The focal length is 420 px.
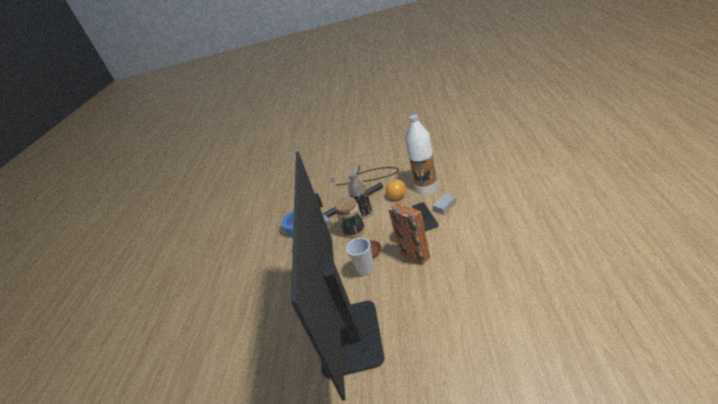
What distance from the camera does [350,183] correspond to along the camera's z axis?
4.920ft

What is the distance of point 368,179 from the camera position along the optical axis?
1.766 meters

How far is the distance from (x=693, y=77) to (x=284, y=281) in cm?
190.5

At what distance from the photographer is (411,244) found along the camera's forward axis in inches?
50.82

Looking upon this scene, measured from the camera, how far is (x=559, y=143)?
5.406ft

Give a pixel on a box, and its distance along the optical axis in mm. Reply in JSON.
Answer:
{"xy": [409, 232], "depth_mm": 1260}

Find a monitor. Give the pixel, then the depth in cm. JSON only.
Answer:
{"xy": [328, 295], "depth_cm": 98.4}

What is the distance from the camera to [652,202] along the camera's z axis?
1291 millimetres

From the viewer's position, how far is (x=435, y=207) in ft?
4.876

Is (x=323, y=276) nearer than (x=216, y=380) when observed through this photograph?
Yes

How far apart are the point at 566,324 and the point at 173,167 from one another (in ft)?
6.897

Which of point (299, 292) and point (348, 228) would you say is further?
point (348, 228)

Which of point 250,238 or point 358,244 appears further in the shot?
point 250,238

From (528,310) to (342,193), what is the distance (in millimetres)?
884

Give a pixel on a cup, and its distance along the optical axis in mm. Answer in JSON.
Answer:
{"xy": [362, 259], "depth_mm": 1286}

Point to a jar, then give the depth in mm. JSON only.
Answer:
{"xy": [349, 216], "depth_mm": 1444}

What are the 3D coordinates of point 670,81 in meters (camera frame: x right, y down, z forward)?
(1.348, -0.522, 1.811)

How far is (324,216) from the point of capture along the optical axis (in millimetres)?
1601

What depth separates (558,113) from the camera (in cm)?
182.5

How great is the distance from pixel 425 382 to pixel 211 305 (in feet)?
2.523

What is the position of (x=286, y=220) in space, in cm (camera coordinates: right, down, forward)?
(-27.9, 6.9, 160.8)
